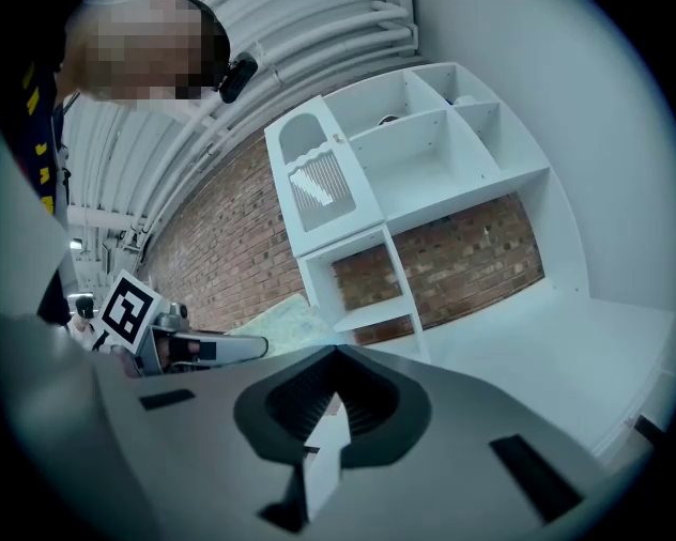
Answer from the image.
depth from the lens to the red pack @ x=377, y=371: Red pack not found
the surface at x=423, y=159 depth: 60.6 cm
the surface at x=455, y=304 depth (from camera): 64.7 cm
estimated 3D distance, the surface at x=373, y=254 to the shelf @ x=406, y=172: 41.6 cm
